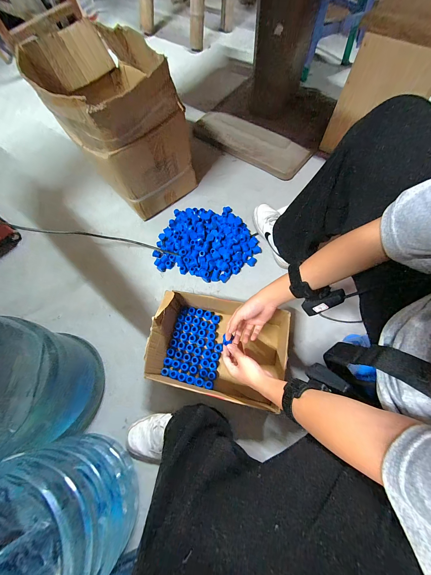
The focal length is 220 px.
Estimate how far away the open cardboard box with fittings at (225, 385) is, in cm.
56.7
